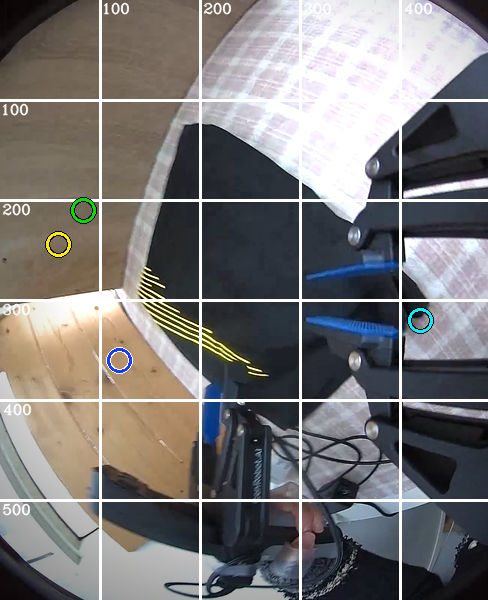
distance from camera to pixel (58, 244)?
About 22.0 centimetres.

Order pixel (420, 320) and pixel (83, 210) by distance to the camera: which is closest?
That would be pixel (420, 320).

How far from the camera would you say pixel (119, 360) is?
I'd estimate 31.4 centimetres.

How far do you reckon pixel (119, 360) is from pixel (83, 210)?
Best guess: 22.8 centimetres.

